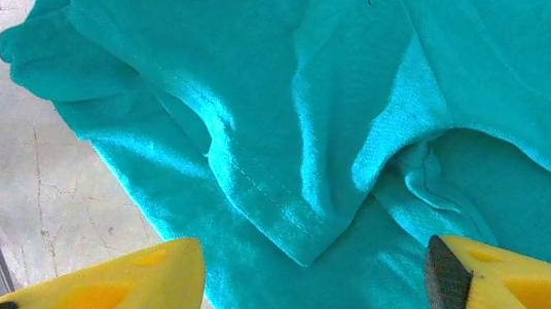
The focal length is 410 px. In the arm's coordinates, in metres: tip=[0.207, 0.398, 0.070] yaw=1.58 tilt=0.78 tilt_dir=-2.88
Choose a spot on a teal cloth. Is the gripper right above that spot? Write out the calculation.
Teal cloth: pixel (362, 78)
Going straight down, the gripper lands at: (350, 247)
Gap right in the image ~ 0.009 m
Gap up in the image ~ 0.058 m
Image right, in the arm's axes = (cos(yaw), sin(yaw)) = (cos(1.58), sin(1.58)) = (-0.009, 1.000)
Image up, in the arm's axes = (-sin(yaw), cos(yaw)) = (-1.000, -0.009)
Move = gap right * image right + gap up * image up = 0.009 * (-0.009, 1.000) + 0.058 * (-1.000, -0.009) = (-0.058, 0.008) m
Goal = tip + move = (0.207, 0.398) + (-0.058, 0.008) = (0.149, 0.406) m
Distance to move = sqrt((-0.058)**2 + 0.008**2) = 0.059 m
Lined up (within 0.02 m)? 0.059 >= 0.02, so no
